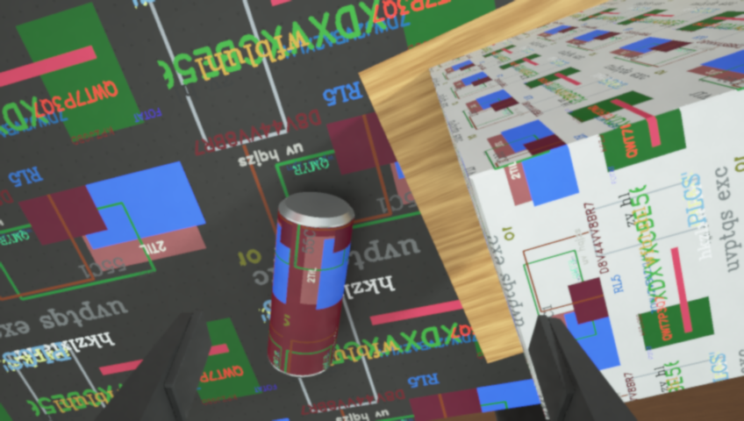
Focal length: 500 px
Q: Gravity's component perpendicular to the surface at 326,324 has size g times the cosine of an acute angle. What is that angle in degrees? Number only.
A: 45
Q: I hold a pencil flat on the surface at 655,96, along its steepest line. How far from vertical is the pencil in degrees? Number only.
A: 0
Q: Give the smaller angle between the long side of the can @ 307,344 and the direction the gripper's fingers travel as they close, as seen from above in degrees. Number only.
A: 83
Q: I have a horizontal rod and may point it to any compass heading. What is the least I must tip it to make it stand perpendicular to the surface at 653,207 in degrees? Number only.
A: 90
